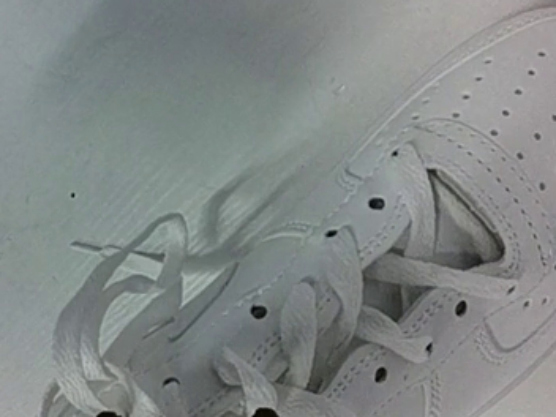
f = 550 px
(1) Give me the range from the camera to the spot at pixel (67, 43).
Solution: around 25.3 cm
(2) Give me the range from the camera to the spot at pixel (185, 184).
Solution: around 22.9 cm
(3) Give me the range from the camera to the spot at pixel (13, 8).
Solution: around 26.7 cm
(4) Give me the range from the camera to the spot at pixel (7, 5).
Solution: around 26.9 cm
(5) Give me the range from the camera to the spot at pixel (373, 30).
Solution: around 20.9 cm
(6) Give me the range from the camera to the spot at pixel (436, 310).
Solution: around 12.7 cm
